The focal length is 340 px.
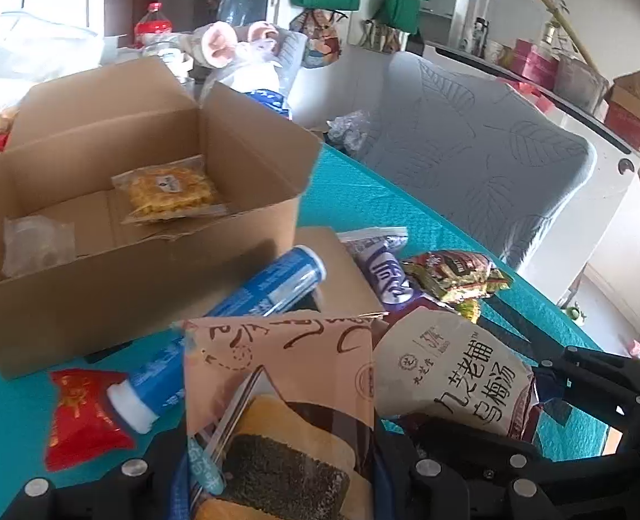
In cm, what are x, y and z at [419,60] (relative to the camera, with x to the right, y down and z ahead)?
(21.2, -41.3, 59.7)

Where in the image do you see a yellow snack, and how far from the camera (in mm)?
[170, 194], 296 mm

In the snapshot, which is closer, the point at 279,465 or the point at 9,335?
the point at 279,465

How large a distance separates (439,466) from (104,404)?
160 mm

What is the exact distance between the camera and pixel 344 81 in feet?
7.10

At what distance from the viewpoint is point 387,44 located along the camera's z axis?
214.2cm

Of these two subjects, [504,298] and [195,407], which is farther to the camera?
[504,298]

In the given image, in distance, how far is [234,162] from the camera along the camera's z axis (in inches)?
11.83

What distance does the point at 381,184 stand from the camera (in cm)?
45.6

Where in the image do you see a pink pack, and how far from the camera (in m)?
(279, 437), 0.080 m

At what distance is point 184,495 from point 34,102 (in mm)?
517

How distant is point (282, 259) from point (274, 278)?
15 millimetres

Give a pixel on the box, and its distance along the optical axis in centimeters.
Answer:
[123,292], 17.4 centimeters

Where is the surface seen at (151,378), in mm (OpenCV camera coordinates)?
(-86, 60, 153)

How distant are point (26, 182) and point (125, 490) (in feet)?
1.24

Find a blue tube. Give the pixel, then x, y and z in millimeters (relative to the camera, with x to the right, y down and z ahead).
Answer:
(256, 299), at (-35, 22, 187)

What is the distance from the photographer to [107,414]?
137 millimetres

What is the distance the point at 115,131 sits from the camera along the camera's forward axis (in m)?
0.31

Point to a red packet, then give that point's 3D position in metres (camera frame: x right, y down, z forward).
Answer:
(83, 418), at (-0.118, 0.077, 0.129)

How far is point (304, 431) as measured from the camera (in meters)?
0.08

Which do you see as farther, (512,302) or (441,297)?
(512,302)

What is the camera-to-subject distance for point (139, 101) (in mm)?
334

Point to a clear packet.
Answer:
(37, 246)
